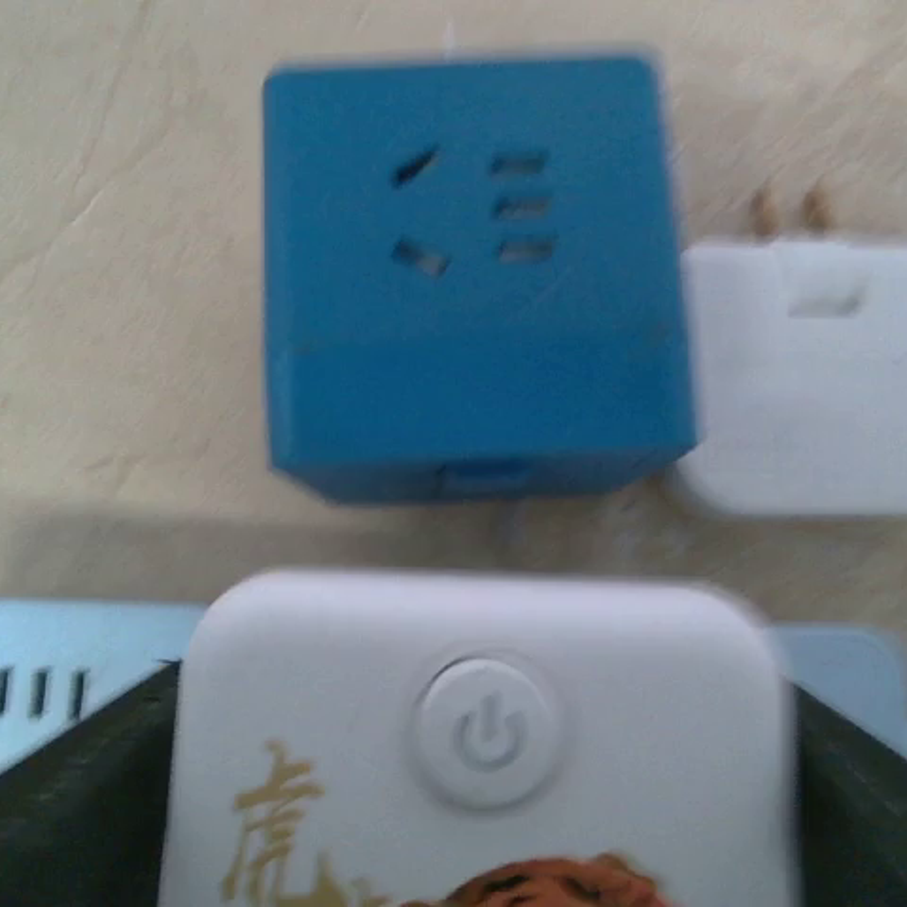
Q1. Horizontally speaking, does the white adapter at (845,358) need to move left or right to be in the middle of the image?
A1. Left

Q2. Would getting the white adapter to the blue cube socket involve moving it closer to the camera or farther from the camera?
A2. Closer

Q3. The white adapter doesn't move. Which way, right or left, does the blue cube socket need to travel in the image to reach it?
A3. Right

